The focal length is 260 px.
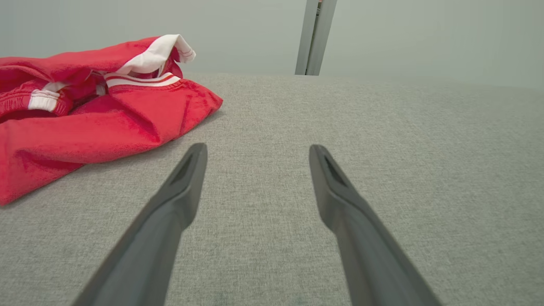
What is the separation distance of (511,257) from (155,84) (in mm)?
356

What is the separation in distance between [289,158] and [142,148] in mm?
139

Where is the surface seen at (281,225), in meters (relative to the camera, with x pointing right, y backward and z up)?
(0.007, -0.200, -0.055)

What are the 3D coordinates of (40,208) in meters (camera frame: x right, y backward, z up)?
(-0.183, -0.183, -0.045)

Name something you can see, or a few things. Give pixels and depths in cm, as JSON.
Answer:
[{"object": "garment", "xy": [62, 110], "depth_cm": 23.0}]

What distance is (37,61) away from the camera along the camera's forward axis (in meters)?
0.21

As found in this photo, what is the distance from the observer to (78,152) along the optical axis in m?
0.20

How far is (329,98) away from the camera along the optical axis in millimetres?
367

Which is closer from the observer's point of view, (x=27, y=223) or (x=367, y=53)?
(x=27, y=223)

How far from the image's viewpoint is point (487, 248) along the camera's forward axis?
8.24 inches

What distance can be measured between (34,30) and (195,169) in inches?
33.00

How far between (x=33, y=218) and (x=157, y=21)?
596 millimetres

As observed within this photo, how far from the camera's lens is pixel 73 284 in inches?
5.93

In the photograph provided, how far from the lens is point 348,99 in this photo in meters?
0.37

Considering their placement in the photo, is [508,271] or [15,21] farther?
[15,21]

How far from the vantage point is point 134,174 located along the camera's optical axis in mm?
217

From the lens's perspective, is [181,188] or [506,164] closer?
[181,188]

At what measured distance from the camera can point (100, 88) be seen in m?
0.26
